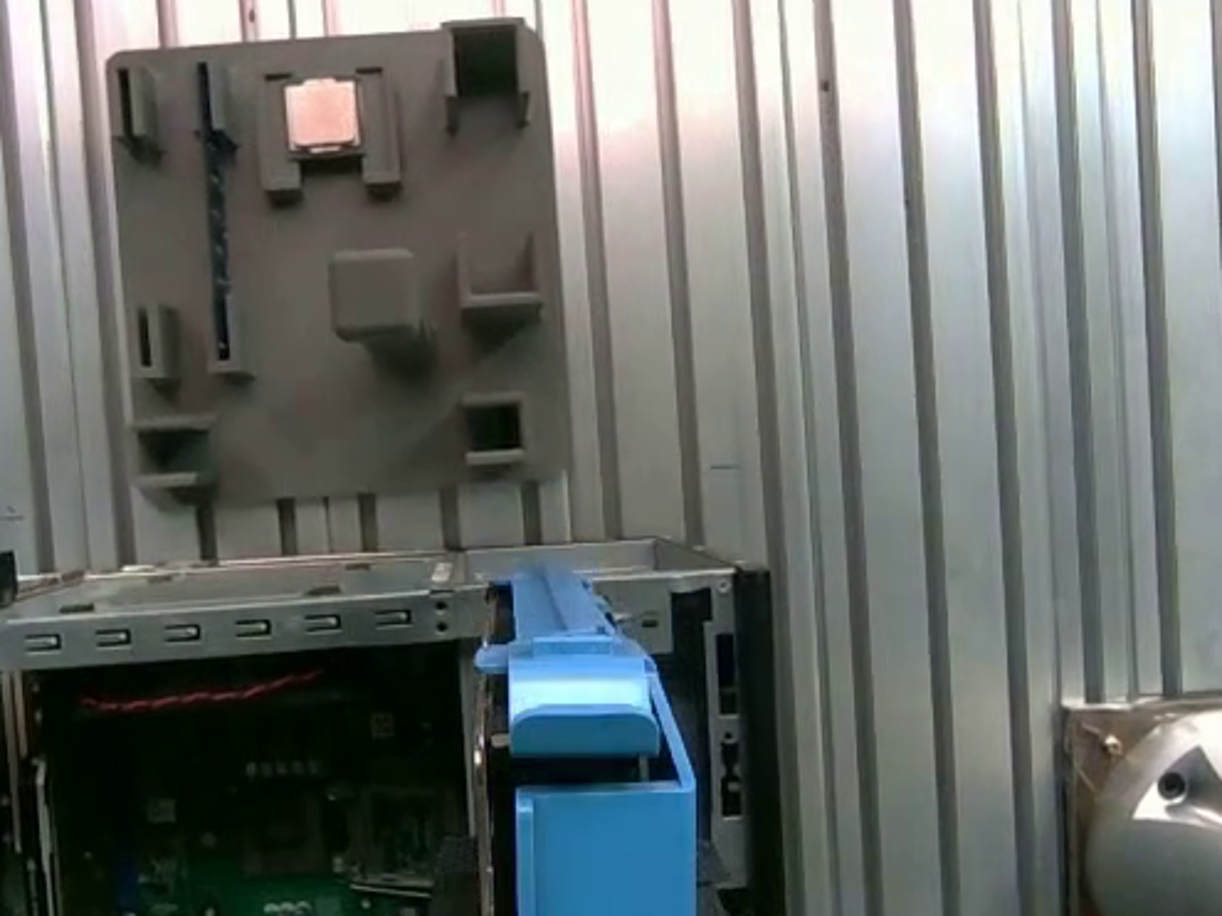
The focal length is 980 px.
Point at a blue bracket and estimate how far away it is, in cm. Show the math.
Position in the image: (603, 848)
Edges: (514, 802), (693, 779)
Apparent size = sqrt((693 - 514)**2 + (802 - 779)**2) = 180 px
True size ~ 2.1 cm
Depth = focal length * true size / apparent size = 980 * 2.1 / 180 = 11.4 cm
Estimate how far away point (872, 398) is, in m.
0.49
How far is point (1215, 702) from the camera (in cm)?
48.7
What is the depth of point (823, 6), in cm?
47.9
